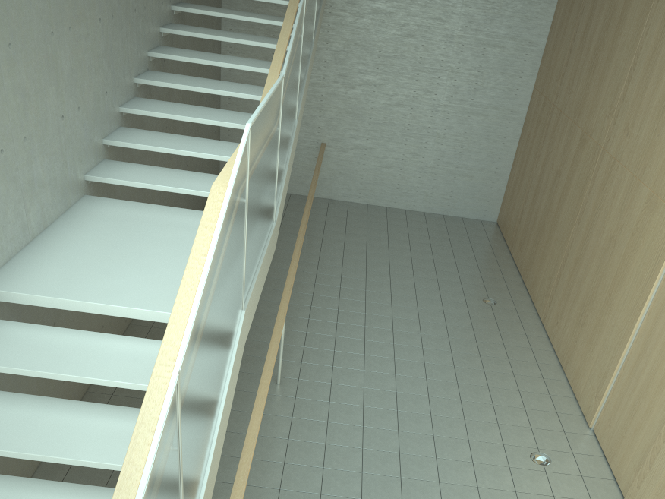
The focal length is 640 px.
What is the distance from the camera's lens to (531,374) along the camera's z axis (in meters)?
6.86

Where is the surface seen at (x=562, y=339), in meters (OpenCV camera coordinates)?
(2.58, 0.98, 7.24)

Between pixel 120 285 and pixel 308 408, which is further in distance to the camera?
pixel 308 408

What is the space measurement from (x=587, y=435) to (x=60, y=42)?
5.35m

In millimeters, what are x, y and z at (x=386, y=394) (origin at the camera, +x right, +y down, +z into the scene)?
(523, 1367, 6165)

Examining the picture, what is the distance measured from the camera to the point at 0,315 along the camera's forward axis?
4127 millimetres

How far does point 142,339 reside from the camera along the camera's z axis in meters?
3.84

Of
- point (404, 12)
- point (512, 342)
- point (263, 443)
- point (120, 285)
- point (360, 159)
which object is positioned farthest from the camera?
point (360, 159)

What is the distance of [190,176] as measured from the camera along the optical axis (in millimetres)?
5809

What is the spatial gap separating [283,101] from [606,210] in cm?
362

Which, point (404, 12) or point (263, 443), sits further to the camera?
point (404, 12)

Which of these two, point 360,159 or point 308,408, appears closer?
point 308,408

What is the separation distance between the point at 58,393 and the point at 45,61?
231cm

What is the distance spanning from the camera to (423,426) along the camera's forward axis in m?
5.74

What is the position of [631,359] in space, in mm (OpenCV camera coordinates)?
(2612, 931, 5606)

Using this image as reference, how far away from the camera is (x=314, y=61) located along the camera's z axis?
426 inches

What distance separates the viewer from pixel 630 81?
23.1 ft

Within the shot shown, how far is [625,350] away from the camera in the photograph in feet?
18.7

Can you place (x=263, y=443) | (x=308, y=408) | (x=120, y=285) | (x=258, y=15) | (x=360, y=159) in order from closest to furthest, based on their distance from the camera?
(x=120, y=285)
(x=263, y=443)
(x=308, y=408)
(x=258, y=15)
(x=360, y=159)

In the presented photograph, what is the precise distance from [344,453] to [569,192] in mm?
4559

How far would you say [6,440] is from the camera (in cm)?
308

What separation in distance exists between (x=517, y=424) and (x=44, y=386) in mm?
4148

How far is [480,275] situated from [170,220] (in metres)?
5.25
